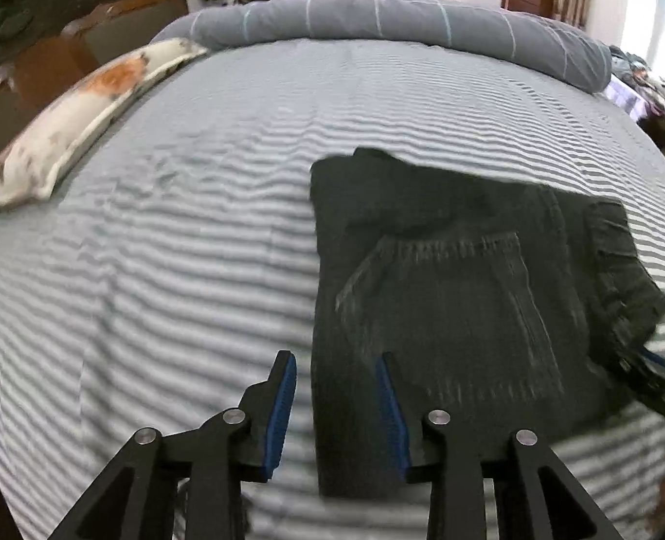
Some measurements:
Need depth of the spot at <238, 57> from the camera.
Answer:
57.2 cm
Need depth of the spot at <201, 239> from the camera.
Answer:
22.0 cm
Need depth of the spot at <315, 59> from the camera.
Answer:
49.5 cm
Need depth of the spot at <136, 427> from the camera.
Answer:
13.8 cm
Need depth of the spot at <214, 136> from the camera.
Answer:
31.4 cm
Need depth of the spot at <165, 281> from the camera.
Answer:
19.8 cm
